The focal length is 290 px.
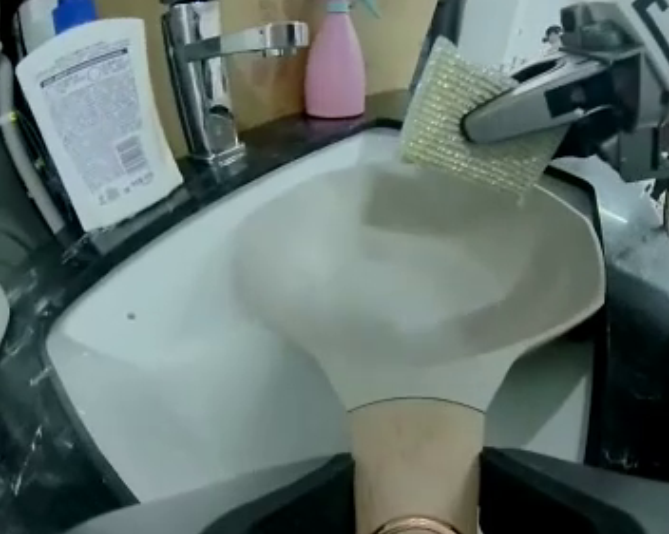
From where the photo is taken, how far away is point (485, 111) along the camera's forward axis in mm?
171

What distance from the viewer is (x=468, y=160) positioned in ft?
0.68

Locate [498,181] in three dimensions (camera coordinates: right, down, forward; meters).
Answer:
(0.128, -0.074, 0.208)

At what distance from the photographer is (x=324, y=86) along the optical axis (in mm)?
372

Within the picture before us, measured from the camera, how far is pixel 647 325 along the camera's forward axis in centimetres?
10.4

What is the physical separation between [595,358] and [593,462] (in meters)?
0.06

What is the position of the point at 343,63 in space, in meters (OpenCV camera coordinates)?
(-0.001, -0.270, 0.359)

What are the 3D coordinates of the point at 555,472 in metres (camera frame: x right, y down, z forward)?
(0.052, 0.049, 0.045)

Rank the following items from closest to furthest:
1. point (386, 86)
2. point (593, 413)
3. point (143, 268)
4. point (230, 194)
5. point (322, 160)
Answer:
point (593, 413)
point (143, 268)
point (230, 194)
point (322, 160)
point (386, 86)

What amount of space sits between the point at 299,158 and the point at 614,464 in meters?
0.36

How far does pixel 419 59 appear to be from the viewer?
1.996ft

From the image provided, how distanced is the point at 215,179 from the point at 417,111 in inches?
7.06

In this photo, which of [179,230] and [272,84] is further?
[272,84]

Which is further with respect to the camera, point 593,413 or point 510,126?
point 510,126

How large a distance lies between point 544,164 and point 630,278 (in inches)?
4.46

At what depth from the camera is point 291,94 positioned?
39.6cm

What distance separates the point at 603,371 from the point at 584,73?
0.596ft

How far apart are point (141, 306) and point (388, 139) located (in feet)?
1.14

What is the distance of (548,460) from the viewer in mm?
51

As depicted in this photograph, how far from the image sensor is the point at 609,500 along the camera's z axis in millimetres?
27

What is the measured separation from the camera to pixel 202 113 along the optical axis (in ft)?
0.88

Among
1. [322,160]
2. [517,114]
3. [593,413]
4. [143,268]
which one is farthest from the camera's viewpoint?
[322,160]

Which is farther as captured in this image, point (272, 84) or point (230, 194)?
point (272, 84)
